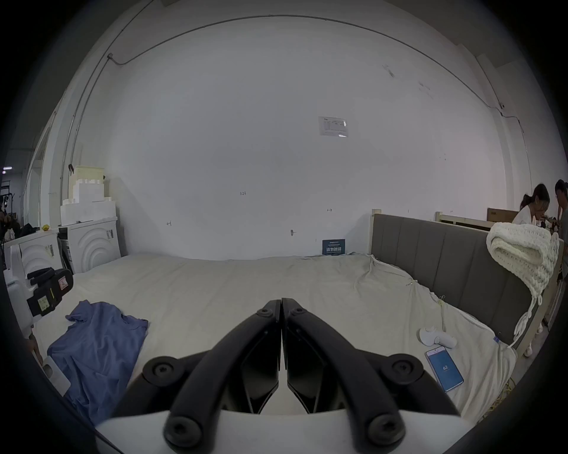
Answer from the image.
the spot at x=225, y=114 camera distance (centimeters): 105
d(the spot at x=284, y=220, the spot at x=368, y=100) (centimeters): 127
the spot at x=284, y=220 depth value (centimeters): 118
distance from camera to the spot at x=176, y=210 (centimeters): 115
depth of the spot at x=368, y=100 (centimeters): 105
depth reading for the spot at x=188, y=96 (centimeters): 100
